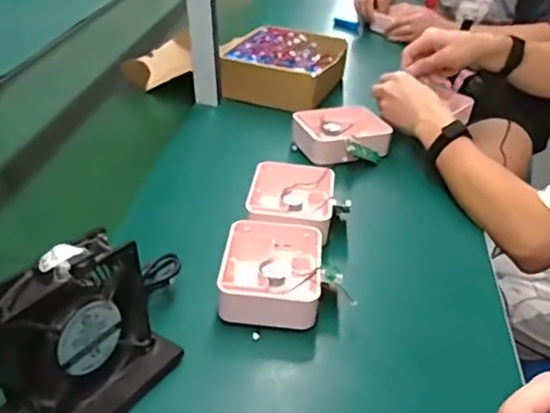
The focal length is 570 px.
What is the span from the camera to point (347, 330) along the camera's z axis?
56.3 cm

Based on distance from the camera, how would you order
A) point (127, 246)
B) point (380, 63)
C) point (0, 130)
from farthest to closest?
point (380, 63) → point (0, 130) → point (127, 246)

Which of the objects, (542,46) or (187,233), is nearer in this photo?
(187,233)

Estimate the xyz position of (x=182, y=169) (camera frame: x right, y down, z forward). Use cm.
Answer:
(-13.1, -4.9, 81.6)

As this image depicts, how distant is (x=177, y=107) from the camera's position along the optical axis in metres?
1.09

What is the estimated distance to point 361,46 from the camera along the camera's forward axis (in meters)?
1.37

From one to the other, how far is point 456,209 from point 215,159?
34.4 centimetres

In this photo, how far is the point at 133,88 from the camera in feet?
3.43

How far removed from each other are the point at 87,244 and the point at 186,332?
0.506 feet

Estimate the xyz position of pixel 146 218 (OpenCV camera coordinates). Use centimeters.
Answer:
(-16.1, 1.7, 71.6)

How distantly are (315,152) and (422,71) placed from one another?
24.3 centimetres

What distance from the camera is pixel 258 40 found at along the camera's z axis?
3.450 feet

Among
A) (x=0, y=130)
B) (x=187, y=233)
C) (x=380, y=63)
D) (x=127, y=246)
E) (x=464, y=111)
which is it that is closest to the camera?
(x=127, y=246)

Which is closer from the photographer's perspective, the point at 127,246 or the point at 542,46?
the point at 127,246

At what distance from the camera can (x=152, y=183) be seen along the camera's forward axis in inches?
30.75

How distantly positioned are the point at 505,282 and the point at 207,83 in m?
0.58

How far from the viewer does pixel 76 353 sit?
0.42 meters

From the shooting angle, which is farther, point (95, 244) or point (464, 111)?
point (464, 111)

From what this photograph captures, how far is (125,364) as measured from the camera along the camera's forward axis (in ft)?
1.56

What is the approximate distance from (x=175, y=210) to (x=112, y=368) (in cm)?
30.3

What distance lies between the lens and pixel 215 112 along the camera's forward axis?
3.187 ft

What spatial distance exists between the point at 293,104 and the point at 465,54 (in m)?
0.28

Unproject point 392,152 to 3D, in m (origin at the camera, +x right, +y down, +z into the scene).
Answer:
(0.174, -0.077, 0.867)
